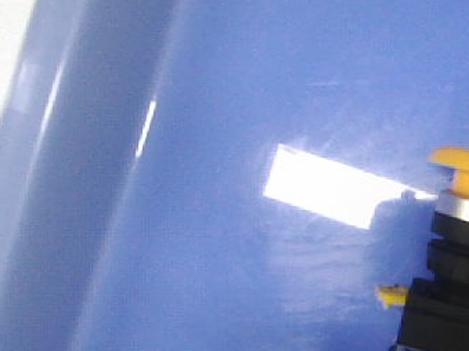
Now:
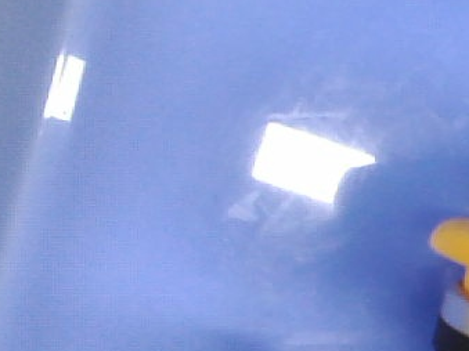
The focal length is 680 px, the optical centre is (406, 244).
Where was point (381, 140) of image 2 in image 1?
[396, 98]
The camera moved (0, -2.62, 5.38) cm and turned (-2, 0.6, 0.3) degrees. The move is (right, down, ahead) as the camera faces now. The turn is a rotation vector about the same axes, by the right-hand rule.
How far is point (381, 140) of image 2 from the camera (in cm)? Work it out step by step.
In image 1: (396, 98)
Lens distortion: small
Corrected for the turn = (396, 98) rotated by (2, -0.6, -0.3) degrees = (388, 73)
Parallax in y = 73 - 140 = -67 px
Pixels from centre = 73 - 244 = -171 px
Depth = (focal length * move down - pixels from centre * move ahead) / parallax = (680 * (-2.62) - (-171) * 5.38) / (-67) = (-1781.6 - (-919.98)) / (-67) = -861.62 / (-67) = 12.9 cm
